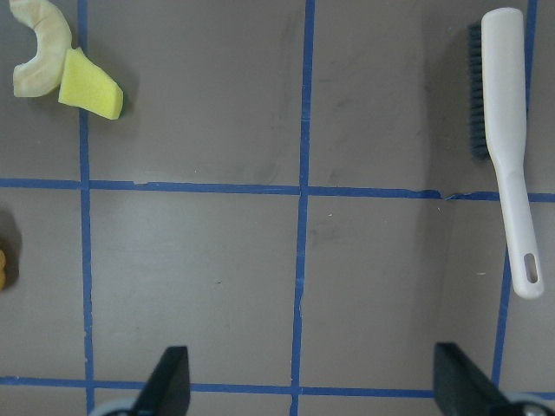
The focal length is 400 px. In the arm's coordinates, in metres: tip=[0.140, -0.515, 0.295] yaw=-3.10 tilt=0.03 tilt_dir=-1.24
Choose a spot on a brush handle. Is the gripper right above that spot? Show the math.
Brush handle: pixel (526, 275)
Where the gripper would land: (293, 242)
Offset right in the image ≈ 0.215 m
Offset up in the image ≈ -0.020 m
Image right, in the arm's axes = (cos(yaw), sin(yaw)) = (cos(-3.10), sin(-3.10)) = (-0.999, -0.042)
Image up, in the arm's axes = (-sin(yaw), cos(yaw)) = (0.042, -0.999)
Move = offset right · image right + offset up · image up = 0.215 · (-0.999, -0.042) + (-0.020) · (0.042, -0.999) = (-0.216, 0.011) m
New position = tip + move = (0.140, -0.515) + (-0.216, 0.011) = (-0.076, -0.504) m
Distance to move = √((-0.216)² + 0.011²) = 0.216 m
Lined up (within 0.02 m)? 0.216 ≥ 0.02, so no
